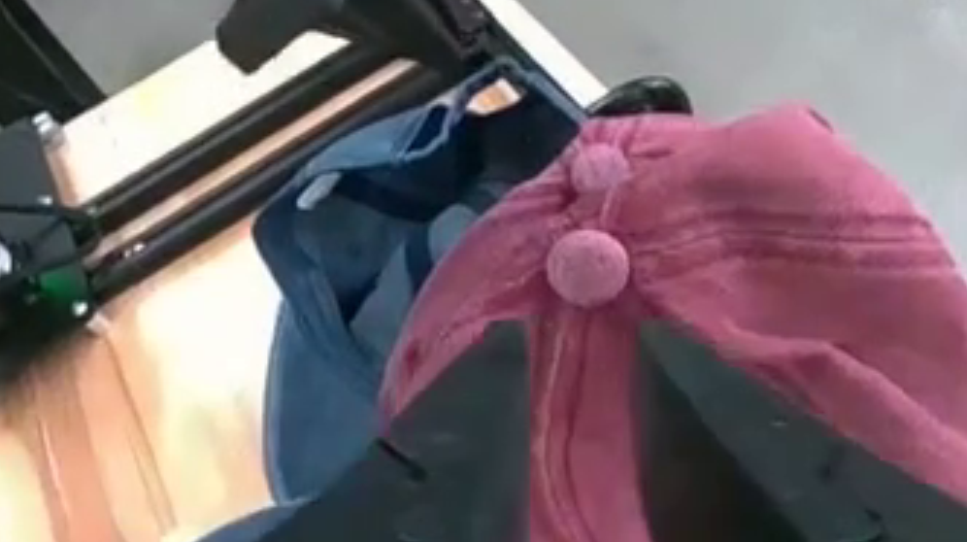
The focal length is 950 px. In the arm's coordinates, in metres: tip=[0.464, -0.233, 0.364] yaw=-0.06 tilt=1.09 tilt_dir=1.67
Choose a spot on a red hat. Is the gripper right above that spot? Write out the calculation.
Red hat: at (776, 310)
Going straight down, the gripper lands: below the picture
Gap right in the picture ≈ 0.026 m
Gap up in the picture ≈ 0.062 m
Picture right, in the arm's axes = (cos(yaw), sin(yaw)) = (cos(-0.06), sin(-0.06)) = (0.998, -0.060)
Picture up, in the arm's axes = (-sin(yaw), cos(yaw)) = (0.060, 0.998)
Move = gap right × picture right + gap up × picture up = 0.026 × (0.998, -0.060) + 0.062 × (0.060, 0.998) = (0.030, 0.060) m
New position = tip + move = (0.464, -0.233) + (0.030, 0.060) = (0.494, -0.173) m
Distance to move = √(0.030² + 0.060²) = 0.067 m
Lined up (within 0.02 m)? 0.067 ≥ 0.02, so no
